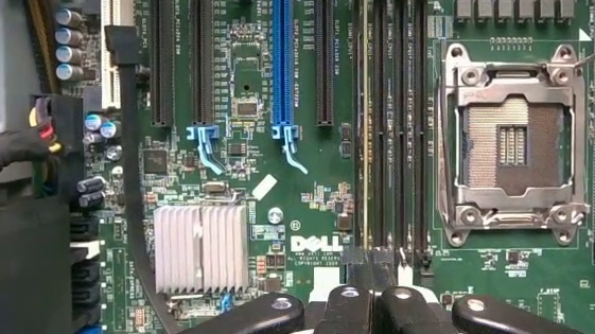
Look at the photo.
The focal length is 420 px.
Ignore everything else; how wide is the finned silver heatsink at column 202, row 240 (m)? 0.044
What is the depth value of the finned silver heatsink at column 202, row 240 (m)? 0.206
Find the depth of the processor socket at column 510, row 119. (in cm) 21.0
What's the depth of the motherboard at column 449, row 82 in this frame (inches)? 8.3
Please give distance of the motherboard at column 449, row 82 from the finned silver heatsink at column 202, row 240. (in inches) 5.8
